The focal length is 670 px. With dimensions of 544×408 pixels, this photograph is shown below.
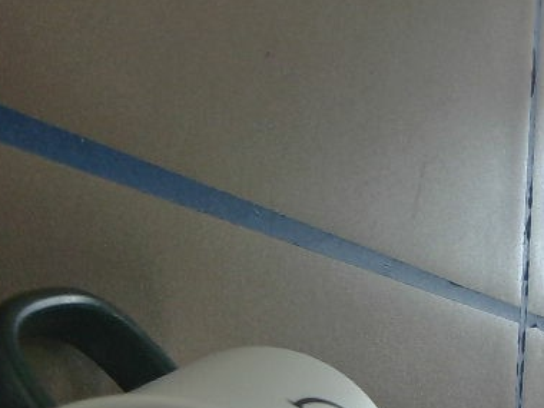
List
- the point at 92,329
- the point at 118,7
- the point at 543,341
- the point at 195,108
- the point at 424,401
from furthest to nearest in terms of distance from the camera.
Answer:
1. the point at 543,341
2. the point at 424,401
3. the point at 195,108
4. the point at 118,7
5. the point at 92,329

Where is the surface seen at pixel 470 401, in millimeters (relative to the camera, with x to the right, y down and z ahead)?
(112, 112, 369)

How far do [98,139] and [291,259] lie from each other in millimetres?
94

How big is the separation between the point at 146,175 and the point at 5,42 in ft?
0.183

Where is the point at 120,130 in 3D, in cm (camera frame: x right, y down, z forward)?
(-4.6, -2.3, 21.3)

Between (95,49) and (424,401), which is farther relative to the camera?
(424,401)

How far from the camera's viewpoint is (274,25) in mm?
268

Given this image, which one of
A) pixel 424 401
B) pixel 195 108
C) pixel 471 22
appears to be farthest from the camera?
pixel 471 22

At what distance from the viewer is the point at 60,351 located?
194mm

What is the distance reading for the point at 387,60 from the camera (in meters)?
0.328

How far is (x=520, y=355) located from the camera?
1.393 ft

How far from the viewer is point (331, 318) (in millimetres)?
283

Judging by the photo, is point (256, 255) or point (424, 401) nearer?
point (256, 255)

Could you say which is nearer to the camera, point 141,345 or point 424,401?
point 141,345

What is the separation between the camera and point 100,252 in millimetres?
205

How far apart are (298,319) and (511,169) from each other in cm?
23.4

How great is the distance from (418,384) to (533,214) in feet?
0.614

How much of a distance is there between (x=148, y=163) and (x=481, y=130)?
9.85 inches

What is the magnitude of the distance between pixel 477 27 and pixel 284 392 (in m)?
0.326

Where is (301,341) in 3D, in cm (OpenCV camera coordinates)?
(1.2, 5.5, 26.7)

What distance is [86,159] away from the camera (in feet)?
0.669

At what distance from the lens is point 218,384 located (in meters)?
0.139

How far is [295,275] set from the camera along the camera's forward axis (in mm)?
268
